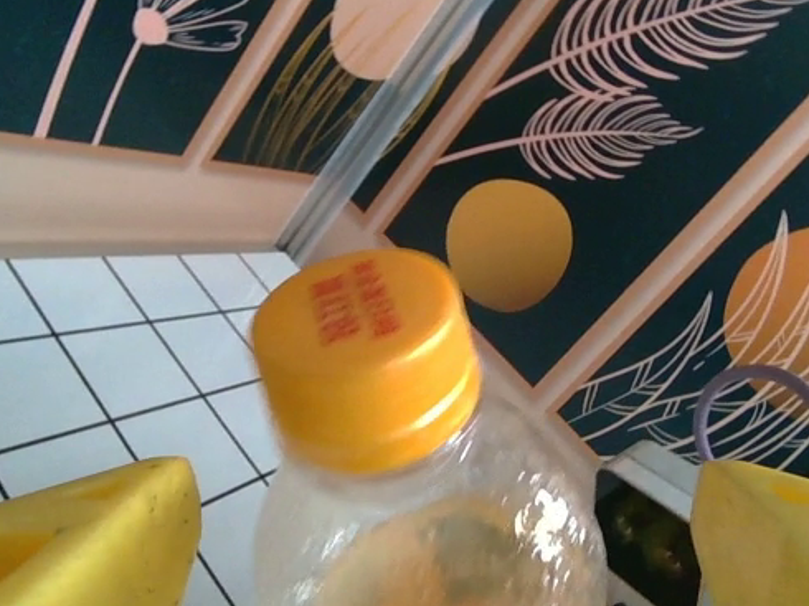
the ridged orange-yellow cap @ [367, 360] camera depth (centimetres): 8.0
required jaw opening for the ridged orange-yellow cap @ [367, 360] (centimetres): 2.8
